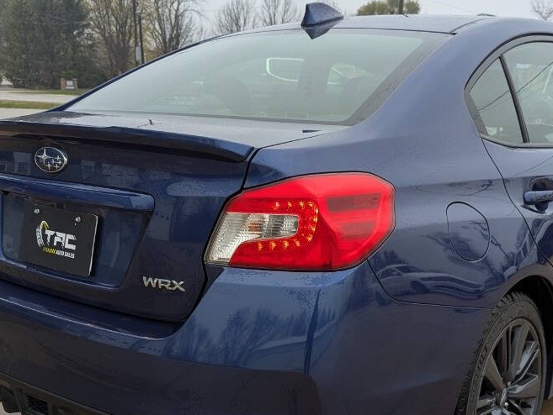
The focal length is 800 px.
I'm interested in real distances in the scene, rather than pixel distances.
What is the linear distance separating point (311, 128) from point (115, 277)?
66 cm

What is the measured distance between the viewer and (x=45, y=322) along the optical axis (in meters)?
2.22

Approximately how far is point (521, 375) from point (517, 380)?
29 millimetres

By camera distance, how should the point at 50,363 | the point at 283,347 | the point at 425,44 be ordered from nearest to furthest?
the point at 283,347 → the point at 50,363 → the point at 425,44

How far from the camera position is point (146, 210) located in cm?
206

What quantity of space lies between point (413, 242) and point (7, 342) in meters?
1.19

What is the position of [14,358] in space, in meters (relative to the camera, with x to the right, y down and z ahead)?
(-0.75, 0.43, 2.32)

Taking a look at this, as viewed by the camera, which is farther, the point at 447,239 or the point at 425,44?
the point at 425,44

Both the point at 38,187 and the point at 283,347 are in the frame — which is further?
the point at 38,187

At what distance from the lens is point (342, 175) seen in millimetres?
2010

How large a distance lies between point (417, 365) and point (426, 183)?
495 mm

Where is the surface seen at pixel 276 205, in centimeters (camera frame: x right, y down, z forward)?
(0, 0, 193)

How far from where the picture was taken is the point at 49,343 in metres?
2.20

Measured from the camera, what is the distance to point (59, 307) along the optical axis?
7.38 feet

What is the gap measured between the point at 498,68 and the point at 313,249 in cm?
124

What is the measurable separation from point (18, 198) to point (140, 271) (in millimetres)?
579

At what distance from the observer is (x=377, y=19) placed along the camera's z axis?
3.20 meters

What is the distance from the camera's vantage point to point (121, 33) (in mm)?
65062

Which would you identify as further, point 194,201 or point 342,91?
point 342,91

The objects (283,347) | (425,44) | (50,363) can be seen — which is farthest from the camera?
(425,44)

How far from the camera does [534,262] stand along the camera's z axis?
2496 millimetres

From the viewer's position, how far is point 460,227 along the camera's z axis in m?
2.23

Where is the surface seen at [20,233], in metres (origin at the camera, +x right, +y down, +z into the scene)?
(-0.75, 0.08, 2.42)
